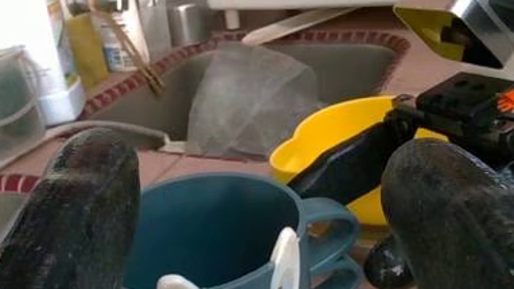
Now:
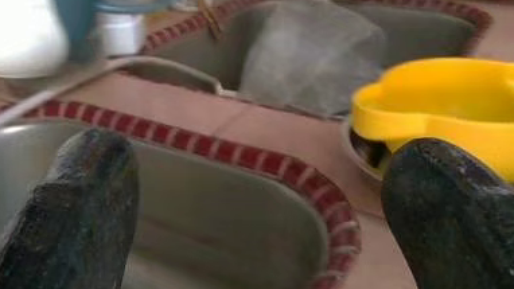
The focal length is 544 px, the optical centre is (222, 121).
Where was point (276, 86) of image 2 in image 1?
[220, 131]
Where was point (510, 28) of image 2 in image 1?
[425, 51]
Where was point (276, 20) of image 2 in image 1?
[214, 69]
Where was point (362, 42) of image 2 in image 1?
[294, 80]
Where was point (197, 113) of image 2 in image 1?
hidden
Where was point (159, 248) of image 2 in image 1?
out of view
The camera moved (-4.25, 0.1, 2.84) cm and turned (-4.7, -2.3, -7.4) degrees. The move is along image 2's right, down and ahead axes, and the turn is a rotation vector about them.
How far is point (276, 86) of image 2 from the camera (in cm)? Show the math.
In image 1: (220, 131)
Lens distortion: small
With the camera's turn undone = (220, 131) rotated by (4.7, 2.3, 7.4) degrees = (243, 88)
Disparity in x = 243 - 276 = -33 px
Pixels from centre = 243 - 222 = 21 px
Depth = (focal length × move right - pixels from centre × move ahead) / disparity = (544 × (-4.25) - 21 × 2.84) / (-33) = (-2312 - 59.64) / (-33) = -2371.64 / (-33) = 71.9 cm
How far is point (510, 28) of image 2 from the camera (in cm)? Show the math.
In image 1: (425, 51)
Lens distortion: small
With the camera's turn undone = (425, 51) rotated by (4.7, 2.3, 7.4) degrees = (463, 33)
Disparity in x = 463 - 510 = -47 px
Pixels from centre = 463 - 222 = 241 px
Depth = (focal length × move right - pixels from centre × move ahead) / disparity = (544 × (-4.25) - 241 × 2.84) / (-47) = (-2312 - 684.44) / (-47) = -2996.44 / (-47) = 63.8 cm
